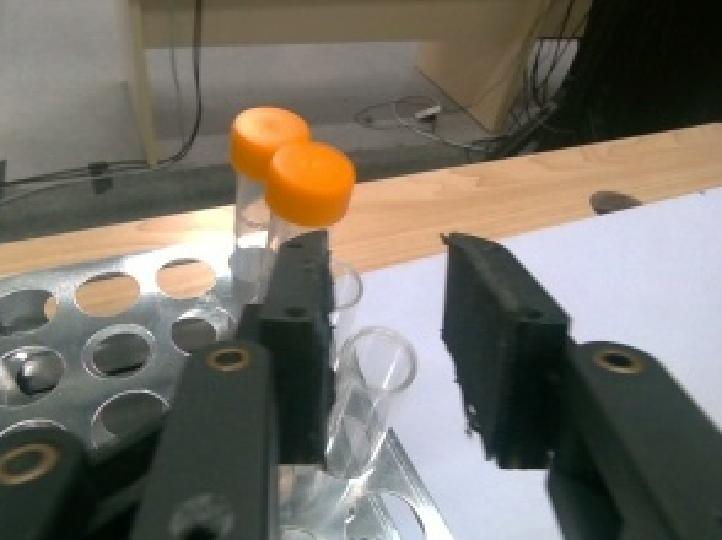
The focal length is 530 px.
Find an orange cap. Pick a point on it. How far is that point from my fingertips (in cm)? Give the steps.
Where the fingertips would meet: pixel (382, 300), depth ≈ 11.2 cm
Orange cap: pixel (271, 128), depth ≈ 14.2 cm
Forward = object depth − fingertip depth = 14.2 − 11.2 = 3.0 cm
Right of the fingertips ≈ -2.7 cm
Down from the fingertips ≈ -4.4 cm
Total distance = √(forward² + right² + down²) = √(3.0² + (-2.7)² + (-4.4)²) = 6.0 cm
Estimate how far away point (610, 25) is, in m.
1.232
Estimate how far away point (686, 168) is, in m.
0.459
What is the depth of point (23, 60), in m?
1.907
